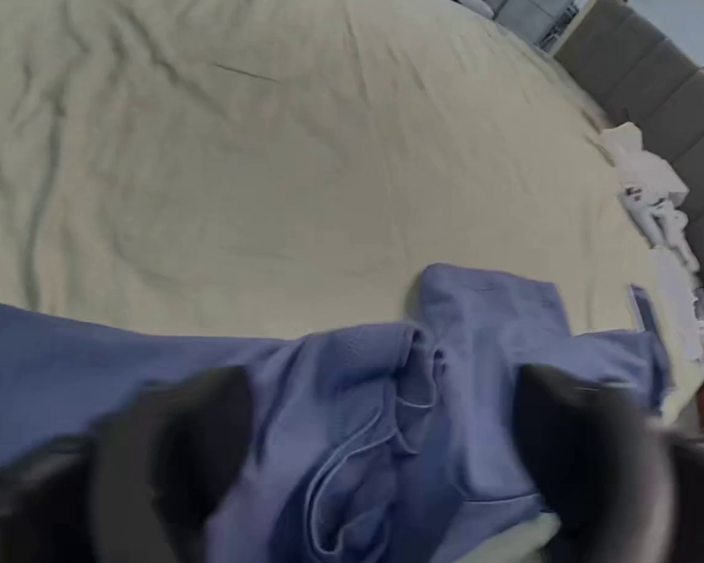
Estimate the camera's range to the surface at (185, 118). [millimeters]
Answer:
Roughly 199 mm.
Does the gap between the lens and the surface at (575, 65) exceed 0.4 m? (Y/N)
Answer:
Y.
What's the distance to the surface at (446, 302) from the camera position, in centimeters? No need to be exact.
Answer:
Roughly 20 cm.
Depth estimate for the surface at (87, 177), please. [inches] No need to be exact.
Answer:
Roughly 6 in.
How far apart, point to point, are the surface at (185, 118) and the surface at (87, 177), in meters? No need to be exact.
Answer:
Roughly 0.08 m.
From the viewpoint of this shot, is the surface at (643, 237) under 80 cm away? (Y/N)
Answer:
Y.
